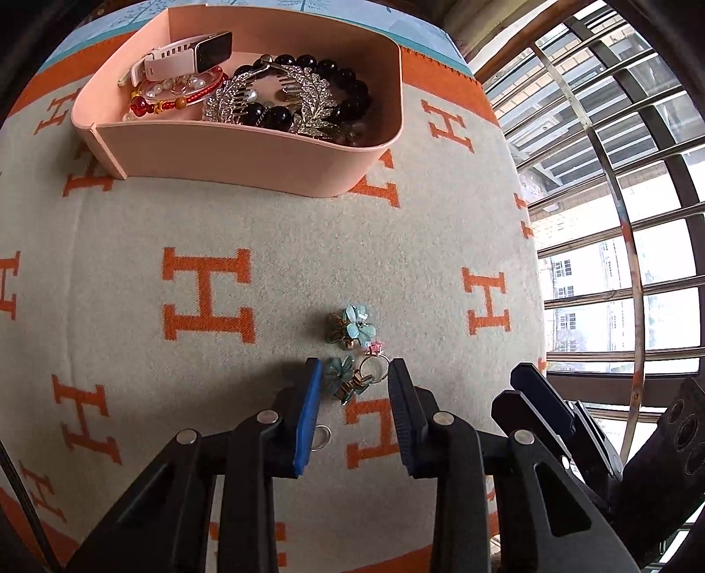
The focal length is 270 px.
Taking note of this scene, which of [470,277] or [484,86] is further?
[484,86]

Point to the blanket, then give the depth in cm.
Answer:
(265, 221), 12.7 cm

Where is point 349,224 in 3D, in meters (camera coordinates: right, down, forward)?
(-0.001, -0.040, 0.143)

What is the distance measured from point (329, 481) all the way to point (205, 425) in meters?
0.072

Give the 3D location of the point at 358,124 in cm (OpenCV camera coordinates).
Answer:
(0.5, -10.4, 13.7)

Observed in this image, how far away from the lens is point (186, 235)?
4.43 inches

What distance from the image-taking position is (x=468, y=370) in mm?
160

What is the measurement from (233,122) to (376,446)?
0.625 ft

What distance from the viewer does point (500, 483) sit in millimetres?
55

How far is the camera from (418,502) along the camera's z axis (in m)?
0.140

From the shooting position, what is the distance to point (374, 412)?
136mm

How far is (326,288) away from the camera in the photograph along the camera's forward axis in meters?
0.134

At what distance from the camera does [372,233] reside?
0.147 metres

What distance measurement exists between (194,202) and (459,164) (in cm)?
18.5

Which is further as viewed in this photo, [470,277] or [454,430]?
[470,277]

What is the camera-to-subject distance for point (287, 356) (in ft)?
0.408

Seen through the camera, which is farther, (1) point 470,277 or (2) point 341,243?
(1) point 470,277

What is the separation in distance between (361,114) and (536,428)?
194 millimetres
